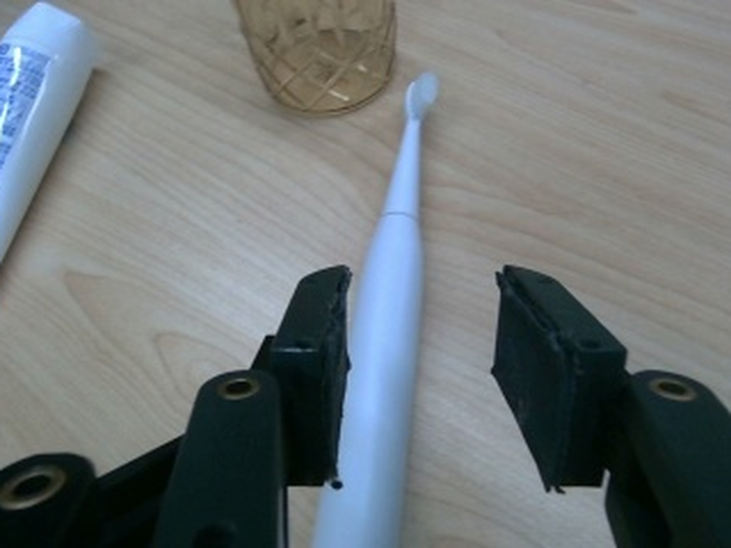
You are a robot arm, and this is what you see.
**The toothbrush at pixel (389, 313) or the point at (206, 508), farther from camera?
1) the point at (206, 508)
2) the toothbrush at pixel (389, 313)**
2

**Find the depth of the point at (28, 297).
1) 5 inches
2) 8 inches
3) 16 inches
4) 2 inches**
2

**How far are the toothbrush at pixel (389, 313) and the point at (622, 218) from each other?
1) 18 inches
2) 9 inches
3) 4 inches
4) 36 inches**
3

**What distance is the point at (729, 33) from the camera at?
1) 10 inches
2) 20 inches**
1

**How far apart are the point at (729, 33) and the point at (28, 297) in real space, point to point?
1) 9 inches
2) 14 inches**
2

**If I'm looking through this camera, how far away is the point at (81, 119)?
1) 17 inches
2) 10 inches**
2

